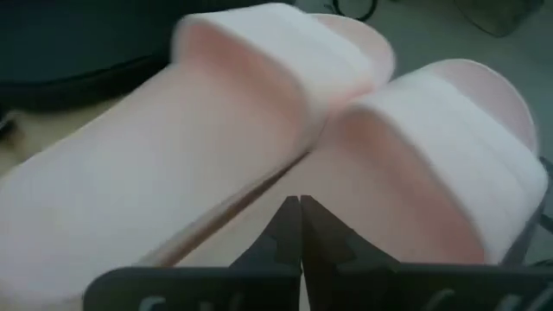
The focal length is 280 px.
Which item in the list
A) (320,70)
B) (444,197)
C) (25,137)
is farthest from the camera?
(25,137)

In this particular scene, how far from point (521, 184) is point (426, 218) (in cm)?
4.0

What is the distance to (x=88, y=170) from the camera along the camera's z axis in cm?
12.9

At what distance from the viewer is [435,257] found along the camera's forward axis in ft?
0.41

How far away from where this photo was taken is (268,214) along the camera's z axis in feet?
0.44

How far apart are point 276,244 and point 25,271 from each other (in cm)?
10.4

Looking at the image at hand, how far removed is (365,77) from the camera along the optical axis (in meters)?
0.15

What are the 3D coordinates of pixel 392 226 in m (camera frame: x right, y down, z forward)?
(0.056, 0.033, 0.132)

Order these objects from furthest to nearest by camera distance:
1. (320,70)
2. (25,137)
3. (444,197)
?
(25,137), (320,70), (444,197)

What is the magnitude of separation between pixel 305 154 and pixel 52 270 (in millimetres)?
121

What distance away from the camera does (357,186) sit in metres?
0.14

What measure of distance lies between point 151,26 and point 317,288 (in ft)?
0.57

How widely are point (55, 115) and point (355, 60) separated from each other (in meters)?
0.18

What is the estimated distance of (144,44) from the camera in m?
0.17

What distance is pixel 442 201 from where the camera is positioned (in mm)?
117

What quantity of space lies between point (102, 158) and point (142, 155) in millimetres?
18

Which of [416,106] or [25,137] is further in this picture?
[25,137]

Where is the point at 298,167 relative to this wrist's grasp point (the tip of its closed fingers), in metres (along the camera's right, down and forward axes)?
(0.002, -0.013, 0.038)

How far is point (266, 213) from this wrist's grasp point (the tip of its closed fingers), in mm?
31

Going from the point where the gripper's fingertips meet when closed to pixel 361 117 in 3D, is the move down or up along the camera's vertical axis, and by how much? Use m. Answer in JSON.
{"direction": "up", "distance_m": 0.037}

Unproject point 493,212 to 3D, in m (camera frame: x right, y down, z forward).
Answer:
(0.087, 0.022, 0.110)

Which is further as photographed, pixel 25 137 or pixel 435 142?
pixel 25 137

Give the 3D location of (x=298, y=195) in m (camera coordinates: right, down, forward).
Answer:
(0.012, 0.019, 0.141)

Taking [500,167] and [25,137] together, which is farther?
[25,137]

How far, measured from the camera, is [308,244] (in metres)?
0.08

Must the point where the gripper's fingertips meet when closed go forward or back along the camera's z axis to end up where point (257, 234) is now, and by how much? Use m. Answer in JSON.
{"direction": "forward", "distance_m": 0.021}

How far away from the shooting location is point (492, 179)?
4.57 inches
